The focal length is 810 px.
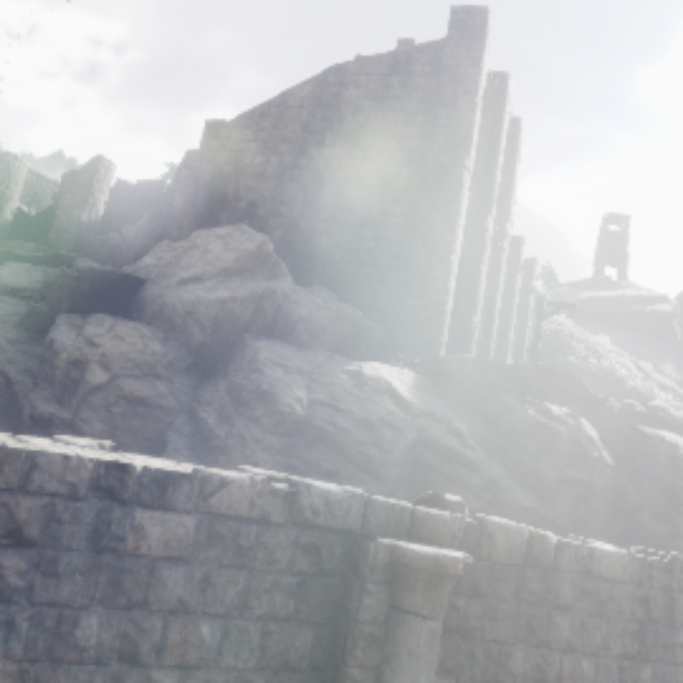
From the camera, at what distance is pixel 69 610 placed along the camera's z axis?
7049mm

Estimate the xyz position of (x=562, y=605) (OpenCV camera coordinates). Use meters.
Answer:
(2.48, 2.89, 10.41)

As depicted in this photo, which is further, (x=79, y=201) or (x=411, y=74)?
(x=79, y=201)

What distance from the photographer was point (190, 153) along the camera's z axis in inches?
1200

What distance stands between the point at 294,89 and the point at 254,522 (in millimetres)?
24294

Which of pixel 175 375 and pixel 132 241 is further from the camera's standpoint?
pixel 132 241

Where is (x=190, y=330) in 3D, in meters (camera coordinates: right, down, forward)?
(-3.99, -0.39, 21.38)

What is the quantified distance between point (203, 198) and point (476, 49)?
11.3 meters

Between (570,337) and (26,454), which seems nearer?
(26,454)

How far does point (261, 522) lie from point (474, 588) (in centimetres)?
280

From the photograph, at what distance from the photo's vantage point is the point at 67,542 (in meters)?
7.00

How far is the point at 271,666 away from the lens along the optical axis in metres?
8.22

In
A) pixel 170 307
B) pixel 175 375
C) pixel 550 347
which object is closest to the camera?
pixel 175 375

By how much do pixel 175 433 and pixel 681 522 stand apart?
1222 cm

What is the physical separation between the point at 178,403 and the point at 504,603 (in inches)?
461

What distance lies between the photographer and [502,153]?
3255 cm

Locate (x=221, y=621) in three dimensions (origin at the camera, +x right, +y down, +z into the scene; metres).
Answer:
(-1.12, 2.42, 7.88)

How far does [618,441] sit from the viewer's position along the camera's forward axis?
76.1 feet

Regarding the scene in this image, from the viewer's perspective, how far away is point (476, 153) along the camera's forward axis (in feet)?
98.8

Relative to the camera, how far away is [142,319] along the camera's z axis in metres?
22.9

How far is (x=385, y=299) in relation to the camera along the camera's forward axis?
89.4 feet

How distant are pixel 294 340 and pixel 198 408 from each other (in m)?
3.40

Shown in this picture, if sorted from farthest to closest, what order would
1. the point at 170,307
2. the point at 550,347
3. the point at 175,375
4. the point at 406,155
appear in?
the point at 550,347, the point at 406,155, the point at 170,307, the point at 175,375
